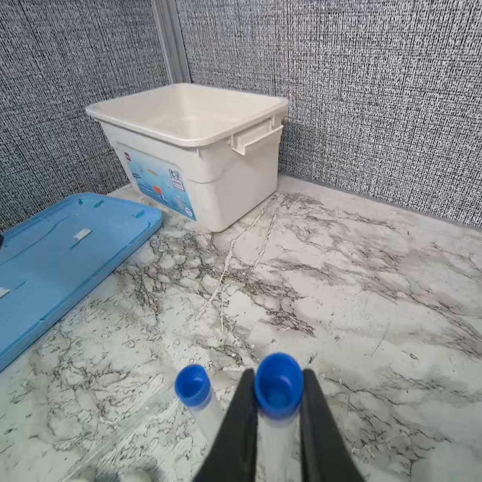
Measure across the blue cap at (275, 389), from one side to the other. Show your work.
True size ≈ 1.5 cm
Opposite edges: (254, 389), (303, 389)
Size in the image = 303 − 254 = 49 px
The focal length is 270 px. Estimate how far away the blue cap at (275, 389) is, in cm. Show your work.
Distance = focal length × true size ÷ size in the image = 270 × 1.5 ÷ 49 = 8.3 cm
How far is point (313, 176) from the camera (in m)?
0.66
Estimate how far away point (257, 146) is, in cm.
42.0
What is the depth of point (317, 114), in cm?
58.8
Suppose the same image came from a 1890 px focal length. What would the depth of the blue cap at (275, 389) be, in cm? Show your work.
Distance = focal length × true size ÷ size in the image = 1890 × 1.5 ÷ 49 = 57.9 cm
